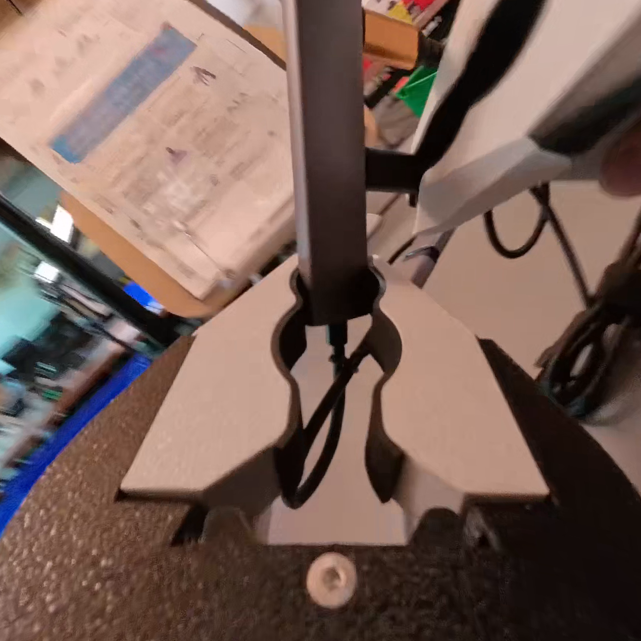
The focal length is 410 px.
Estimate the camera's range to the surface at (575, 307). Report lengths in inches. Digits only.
9.0
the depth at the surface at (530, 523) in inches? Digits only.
2.4
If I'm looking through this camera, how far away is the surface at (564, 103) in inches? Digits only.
3.0
